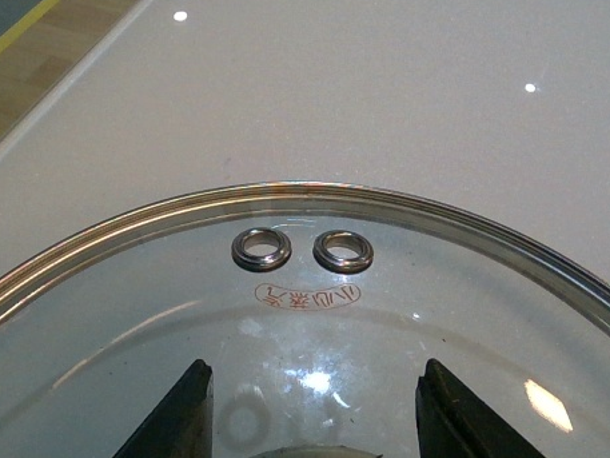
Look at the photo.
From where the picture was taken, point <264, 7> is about 30.5 centimeters away.
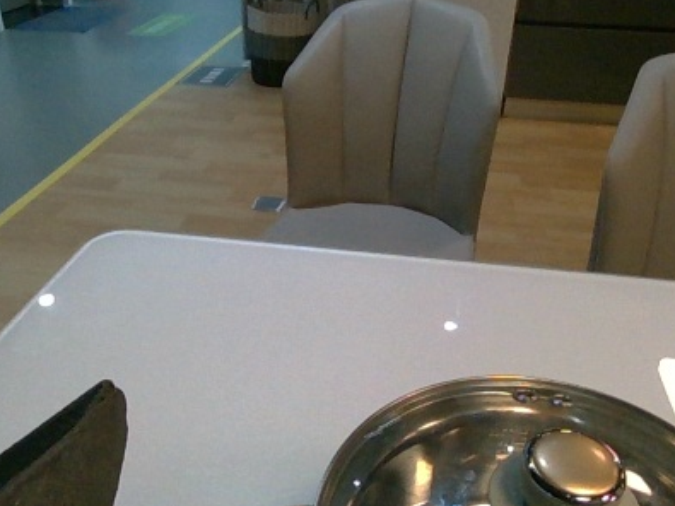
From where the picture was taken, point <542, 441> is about 31.6 centimeters away.
